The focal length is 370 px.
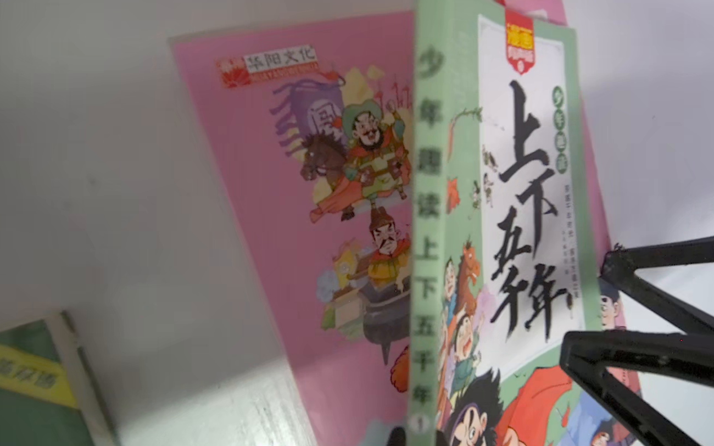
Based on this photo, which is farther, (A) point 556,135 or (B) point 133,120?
(A) point 556,135

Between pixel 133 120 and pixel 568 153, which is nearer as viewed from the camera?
pixel 133 120

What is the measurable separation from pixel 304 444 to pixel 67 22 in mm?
144

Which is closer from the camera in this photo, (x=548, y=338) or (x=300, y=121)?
(x=300, y=121)

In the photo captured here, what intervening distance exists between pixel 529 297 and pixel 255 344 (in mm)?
120

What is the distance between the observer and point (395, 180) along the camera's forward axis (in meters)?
0.147

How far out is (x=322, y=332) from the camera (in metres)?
0.139

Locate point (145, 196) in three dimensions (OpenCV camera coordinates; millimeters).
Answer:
(-63, -7, 126)

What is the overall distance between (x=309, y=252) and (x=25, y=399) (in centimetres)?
8.1

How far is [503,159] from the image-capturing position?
0.514 feet

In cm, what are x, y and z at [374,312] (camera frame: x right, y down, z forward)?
(0.8, 3.3, 14.4)

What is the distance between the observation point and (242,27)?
0.437ft

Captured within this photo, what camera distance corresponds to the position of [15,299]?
0.117 m

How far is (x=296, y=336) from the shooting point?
13.7 centimetres

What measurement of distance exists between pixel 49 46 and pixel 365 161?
0.311ft

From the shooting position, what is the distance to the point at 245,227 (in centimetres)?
13.3

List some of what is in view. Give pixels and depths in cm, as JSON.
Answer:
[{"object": "green cartoon book", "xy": [521, 217], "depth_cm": 16.1}]

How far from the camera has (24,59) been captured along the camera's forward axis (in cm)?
11.9
